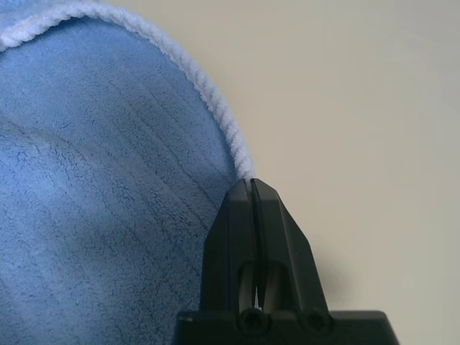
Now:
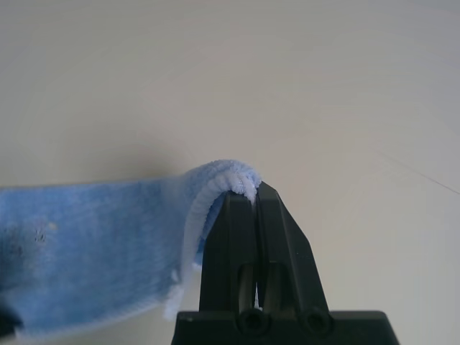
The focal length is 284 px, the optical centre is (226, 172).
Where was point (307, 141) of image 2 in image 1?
out of view
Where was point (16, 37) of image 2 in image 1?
out of view
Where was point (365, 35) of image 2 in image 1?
out of view
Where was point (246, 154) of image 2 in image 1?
out of view
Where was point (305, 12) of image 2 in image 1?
out of view
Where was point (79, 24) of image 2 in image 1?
out of view
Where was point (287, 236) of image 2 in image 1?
on the gripper
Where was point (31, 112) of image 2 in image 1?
out of view
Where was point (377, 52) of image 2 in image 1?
out of view
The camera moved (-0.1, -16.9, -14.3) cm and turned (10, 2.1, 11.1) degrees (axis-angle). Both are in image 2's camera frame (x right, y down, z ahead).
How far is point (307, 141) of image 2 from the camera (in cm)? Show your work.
Same point in image 1: out of view, so can't triangulate
Depth by eye ≈ 28.1 cm
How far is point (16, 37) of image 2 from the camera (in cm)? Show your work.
Same point in image 1: out of view, so can't triangulate
Depth by eye ≈ 24.9 cm
